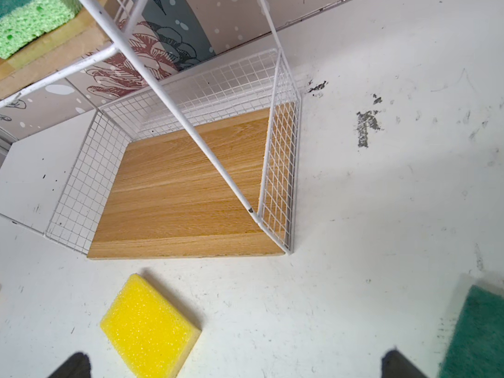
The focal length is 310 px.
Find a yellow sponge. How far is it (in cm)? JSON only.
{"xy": [152, 336], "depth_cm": 32.7}
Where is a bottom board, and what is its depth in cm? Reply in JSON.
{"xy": [173, 211], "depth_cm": 40.1}
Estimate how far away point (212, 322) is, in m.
0.32
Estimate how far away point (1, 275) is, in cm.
54.4
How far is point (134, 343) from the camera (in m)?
0.33
